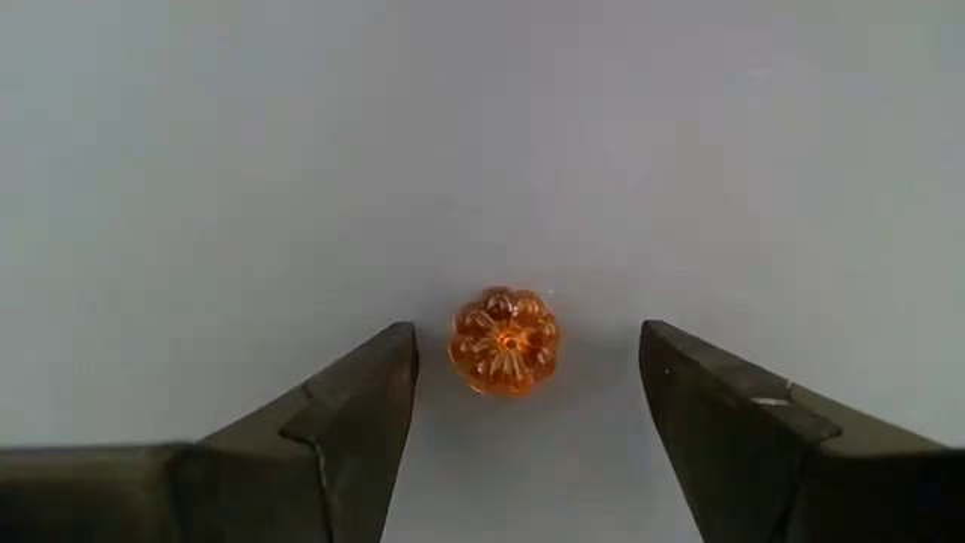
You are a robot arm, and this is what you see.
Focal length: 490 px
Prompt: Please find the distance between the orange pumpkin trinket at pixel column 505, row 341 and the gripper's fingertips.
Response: 0.009 m

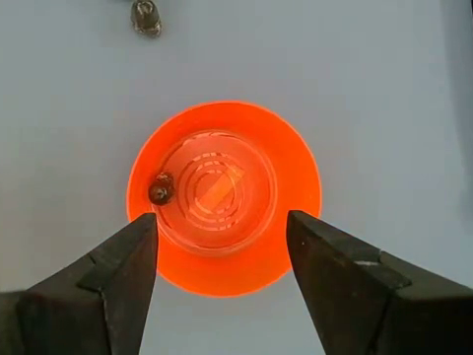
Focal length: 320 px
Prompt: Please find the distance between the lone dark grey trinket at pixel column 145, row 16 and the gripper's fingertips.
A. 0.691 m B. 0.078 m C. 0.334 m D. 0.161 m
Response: D. 0.161 m

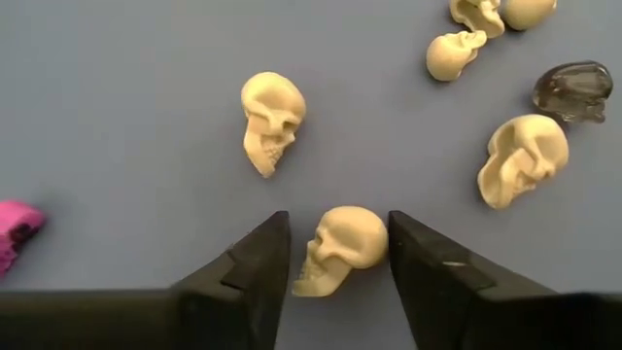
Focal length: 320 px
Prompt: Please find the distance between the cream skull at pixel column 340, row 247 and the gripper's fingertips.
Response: 0.019 m

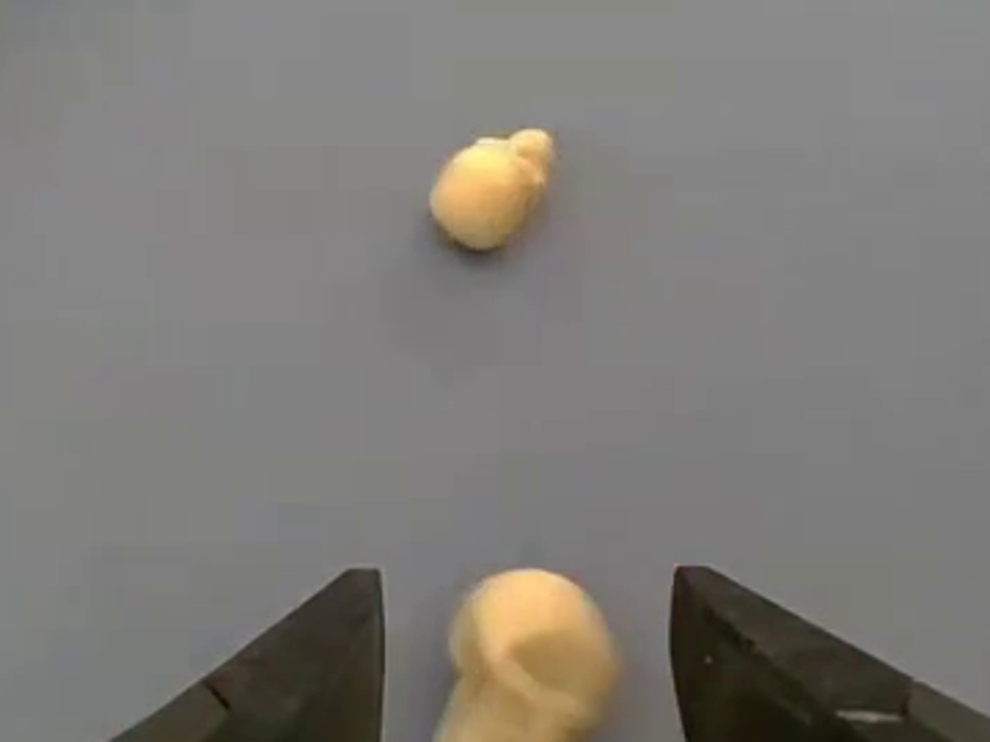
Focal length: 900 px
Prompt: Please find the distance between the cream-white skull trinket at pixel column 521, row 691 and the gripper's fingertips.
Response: 0.013 m

